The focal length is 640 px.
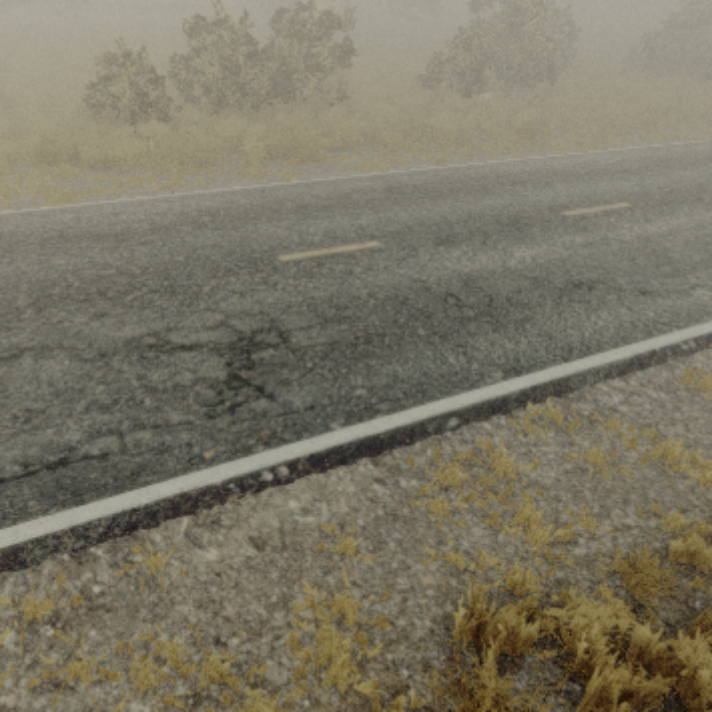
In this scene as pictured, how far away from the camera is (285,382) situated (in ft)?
21.7

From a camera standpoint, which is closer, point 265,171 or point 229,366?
point 229,366

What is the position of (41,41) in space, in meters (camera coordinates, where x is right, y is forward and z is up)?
(-13.73, 26.26, 13.74)

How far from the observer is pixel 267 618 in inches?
174

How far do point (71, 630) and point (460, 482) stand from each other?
3.44 m

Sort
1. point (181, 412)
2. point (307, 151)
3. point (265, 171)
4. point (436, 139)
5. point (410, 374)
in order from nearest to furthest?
1. point (181, 412)
2. point (410, 374)
3. point (265, 171)
4. point (307, 151)
5. point (436, 139)

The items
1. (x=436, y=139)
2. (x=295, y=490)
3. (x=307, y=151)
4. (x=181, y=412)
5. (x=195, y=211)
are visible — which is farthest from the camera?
(x=436, y=139)

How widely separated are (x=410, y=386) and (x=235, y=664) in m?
3.56

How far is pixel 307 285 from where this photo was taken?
335 inches

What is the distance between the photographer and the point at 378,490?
5.72 m

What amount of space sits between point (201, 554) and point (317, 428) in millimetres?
1760

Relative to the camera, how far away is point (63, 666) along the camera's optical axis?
12.6 feet

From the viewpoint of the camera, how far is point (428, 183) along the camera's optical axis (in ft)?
44.2

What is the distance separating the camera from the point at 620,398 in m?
7.61

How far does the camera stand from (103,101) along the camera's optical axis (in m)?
15.3

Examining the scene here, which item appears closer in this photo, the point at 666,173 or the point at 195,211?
the point at 195,211

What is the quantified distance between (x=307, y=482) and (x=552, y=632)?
2.15 meters

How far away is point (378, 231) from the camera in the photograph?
34.7ft

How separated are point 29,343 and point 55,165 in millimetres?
8131

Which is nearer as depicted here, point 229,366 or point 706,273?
point 229,366

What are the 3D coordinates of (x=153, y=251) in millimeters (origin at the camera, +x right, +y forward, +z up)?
(-2928, 8880, 1497)

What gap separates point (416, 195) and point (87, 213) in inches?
240

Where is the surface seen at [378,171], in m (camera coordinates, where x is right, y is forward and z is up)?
(0.39, 14.54, 4.07)
